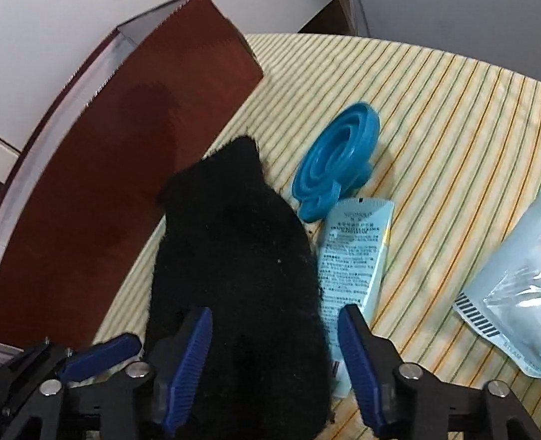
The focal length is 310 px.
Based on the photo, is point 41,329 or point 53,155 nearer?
point 53,155

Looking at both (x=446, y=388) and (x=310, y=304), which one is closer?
(x=446, y=388)

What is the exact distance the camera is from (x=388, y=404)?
2.52 inches

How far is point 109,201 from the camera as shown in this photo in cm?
19.4

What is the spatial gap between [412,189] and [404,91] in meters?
0.07

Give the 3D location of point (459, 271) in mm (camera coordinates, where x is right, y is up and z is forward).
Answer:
(87, -23, 122)

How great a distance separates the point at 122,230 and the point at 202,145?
3.53 inches

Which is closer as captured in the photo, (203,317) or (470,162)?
(203,317)

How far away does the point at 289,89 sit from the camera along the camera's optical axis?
227mm

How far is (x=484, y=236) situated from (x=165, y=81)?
21.4 cm

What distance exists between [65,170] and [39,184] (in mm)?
20

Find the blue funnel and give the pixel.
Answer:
(336,159)

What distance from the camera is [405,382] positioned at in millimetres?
67

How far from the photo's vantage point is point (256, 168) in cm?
18.0

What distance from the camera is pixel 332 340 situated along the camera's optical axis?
0.12 meters

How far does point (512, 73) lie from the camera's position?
0.472 feet

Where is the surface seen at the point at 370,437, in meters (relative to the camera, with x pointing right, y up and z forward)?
(0.045, -0.097, 0.108)

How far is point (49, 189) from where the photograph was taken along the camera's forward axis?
0.515 ft
